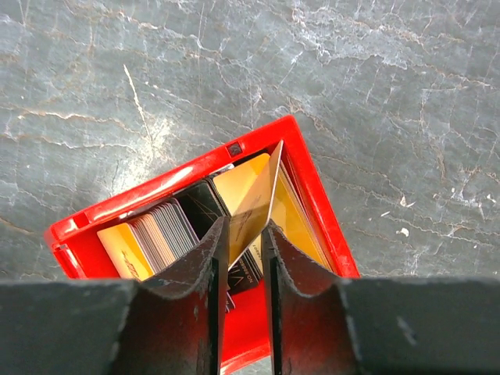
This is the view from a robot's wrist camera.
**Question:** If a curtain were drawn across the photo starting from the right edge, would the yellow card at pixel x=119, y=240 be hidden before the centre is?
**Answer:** no

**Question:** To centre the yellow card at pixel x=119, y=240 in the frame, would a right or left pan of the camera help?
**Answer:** left

